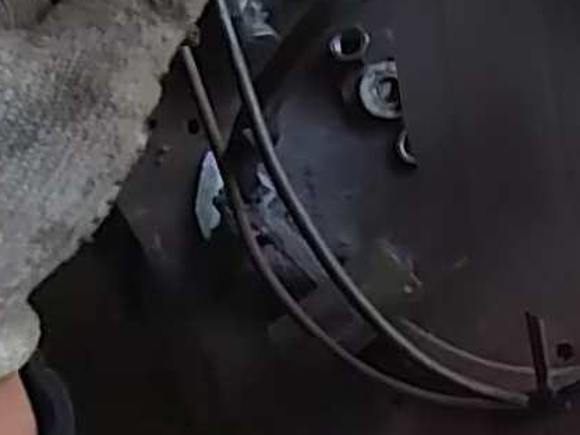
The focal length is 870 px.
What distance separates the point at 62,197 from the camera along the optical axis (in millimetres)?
222

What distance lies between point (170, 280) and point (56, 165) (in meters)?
0.23

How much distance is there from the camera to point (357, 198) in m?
0.42

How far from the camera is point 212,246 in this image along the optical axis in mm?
430

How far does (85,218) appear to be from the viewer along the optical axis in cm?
23.1

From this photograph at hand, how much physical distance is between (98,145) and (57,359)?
104.9cm

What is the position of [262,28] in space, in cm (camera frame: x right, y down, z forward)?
(-1.2, -9.0, 42.2)

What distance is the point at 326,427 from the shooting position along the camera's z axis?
0.41 metres

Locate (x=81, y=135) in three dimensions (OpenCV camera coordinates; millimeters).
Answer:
(-47, -20, 218)

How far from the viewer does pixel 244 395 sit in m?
0.42

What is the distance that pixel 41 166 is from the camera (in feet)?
0.71

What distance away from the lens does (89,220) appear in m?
0.23

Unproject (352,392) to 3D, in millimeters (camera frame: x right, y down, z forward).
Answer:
(29, 77, 403)

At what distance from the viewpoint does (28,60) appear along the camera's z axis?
21.3 cm
